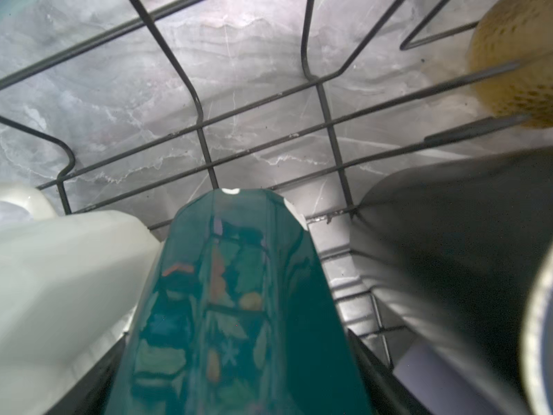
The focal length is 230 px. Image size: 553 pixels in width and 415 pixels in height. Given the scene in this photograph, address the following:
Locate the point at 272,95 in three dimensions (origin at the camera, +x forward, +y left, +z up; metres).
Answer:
(0.170, 0.005, 0.075)

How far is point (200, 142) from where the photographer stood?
0.169m

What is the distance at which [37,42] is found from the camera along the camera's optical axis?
159 mm

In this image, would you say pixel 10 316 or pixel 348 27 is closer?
pixel 10 316

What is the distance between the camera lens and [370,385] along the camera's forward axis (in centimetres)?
7.3

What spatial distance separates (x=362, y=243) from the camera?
14.5cm

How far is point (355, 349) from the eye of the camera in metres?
0.082

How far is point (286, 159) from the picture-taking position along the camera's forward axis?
0.173 metres

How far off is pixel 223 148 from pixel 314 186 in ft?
0.236

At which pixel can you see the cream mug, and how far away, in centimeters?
(13, 287), 6.1 centimeters

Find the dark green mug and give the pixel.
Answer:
(231,305)

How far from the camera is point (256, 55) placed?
6.62 inches

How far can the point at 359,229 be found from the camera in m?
0.148

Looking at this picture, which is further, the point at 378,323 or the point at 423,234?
the point at 378,323

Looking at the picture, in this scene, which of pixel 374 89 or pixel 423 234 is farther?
pixel 374 89

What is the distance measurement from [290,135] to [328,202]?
0.054 metres

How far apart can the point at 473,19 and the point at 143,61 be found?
8.96 inches

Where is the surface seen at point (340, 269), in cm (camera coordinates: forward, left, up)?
(17.8, -4.5, -4.3)

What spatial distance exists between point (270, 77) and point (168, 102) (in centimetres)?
7.8
